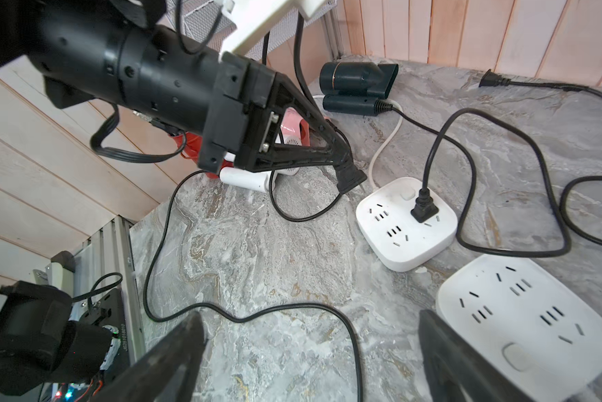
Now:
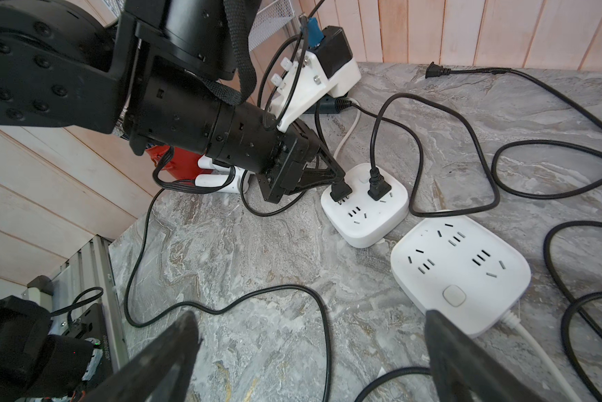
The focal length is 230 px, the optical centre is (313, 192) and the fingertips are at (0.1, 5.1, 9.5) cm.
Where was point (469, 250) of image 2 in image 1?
[536, 303]
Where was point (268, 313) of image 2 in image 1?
[292, 331]
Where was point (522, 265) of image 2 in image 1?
out of view
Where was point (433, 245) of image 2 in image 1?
[491, 289]
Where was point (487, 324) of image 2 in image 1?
[559, 399]
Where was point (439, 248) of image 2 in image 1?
[498, 295]
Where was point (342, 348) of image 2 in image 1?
[374, 387]
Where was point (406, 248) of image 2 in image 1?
[457, 288]
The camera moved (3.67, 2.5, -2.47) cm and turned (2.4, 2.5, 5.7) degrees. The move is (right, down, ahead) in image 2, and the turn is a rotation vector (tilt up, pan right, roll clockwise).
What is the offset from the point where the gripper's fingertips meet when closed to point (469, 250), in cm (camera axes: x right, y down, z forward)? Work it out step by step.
In image 1: (536, 303)
Lens distortion: small
Without the rotation = (536, 303) rotated by (-2.4, -2.5, -5.7) degrees = (531, 288)
Disparity in x = 531 - 469 = 62 px
Pixels from centre = 531 - 313 = 218 px
Depth = (focal length × move right - pixels from centre × move ahead) / disparity = (230 × 3.67 - 218 × (-2.47)) / 62 = (844.1 - (-538.46)) / 62 = 1382.56 / 62 = 22.3 cm
Right of the camera ≈ 15.2 cm
Down from the camera ≈ 5.2 cm
From the fingertips = (right, down, depth) - fingertips = (15.2, 5.2, 22.3) - (0.1, 5.1, 9.5) = (15.1, 0.1, 12.8) cm
If I closed now, would that point be between the fingertips? no
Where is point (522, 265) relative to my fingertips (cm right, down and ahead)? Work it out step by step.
In image 1: out of view, so can't triangulate
Depth by eye ≈ 20.4 cm
Right of the camera ≈ 18.6 cm
Down from the camera ≈ 6.0 cm
From the fingertips = (right, down, depth) - fingertips = (18.6, 6.0, 20.4) - (0.1, 5.1, 9.5) = (18.5, 0.9, 10.9) cm
If I closed now, would that point be between the fingertips? no
